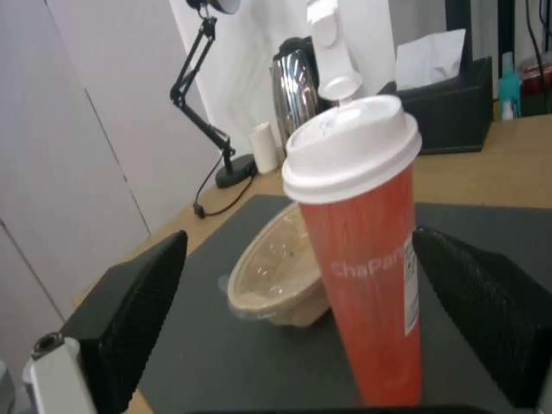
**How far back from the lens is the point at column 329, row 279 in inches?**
From the lens, the point at column 329, row 279 is about 7.7 inches away.

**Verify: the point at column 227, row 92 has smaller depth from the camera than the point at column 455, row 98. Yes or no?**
no

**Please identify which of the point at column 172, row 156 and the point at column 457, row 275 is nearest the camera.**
For the point at column 172, row 156 versus the point at column 457, row 275, closer to the camera is the point at column 457, row 275.

